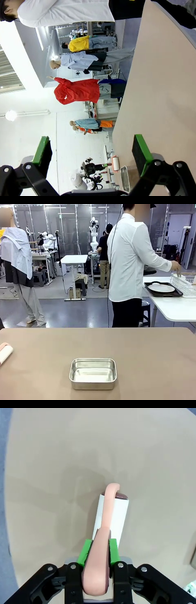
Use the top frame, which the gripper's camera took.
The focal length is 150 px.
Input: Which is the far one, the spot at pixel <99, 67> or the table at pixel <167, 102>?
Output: The spot at pixel <99, 67>
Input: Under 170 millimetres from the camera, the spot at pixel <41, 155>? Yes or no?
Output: Yes
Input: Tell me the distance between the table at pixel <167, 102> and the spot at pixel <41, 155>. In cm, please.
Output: 31.5 centimetres
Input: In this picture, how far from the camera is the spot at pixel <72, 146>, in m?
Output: 5.558 metres
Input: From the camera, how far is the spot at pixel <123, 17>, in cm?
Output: 88.3 centimetres
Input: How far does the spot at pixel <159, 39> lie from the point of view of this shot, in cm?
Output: 32.8 centimetres
